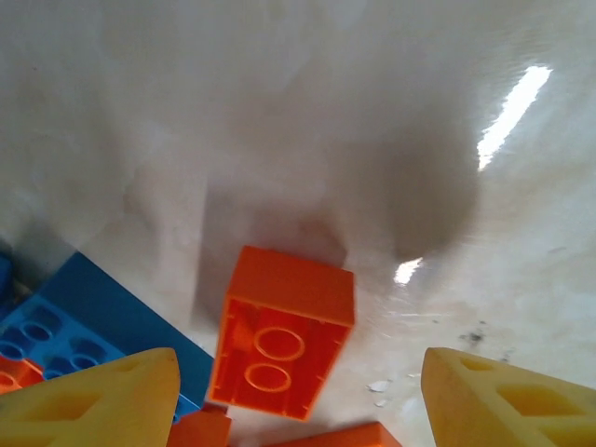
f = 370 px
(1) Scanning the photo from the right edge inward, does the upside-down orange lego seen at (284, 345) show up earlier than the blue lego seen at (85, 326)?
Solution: Yes.
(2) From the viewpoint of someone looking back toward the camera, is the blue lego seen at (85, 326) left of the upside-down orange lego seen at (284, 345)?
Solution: No.
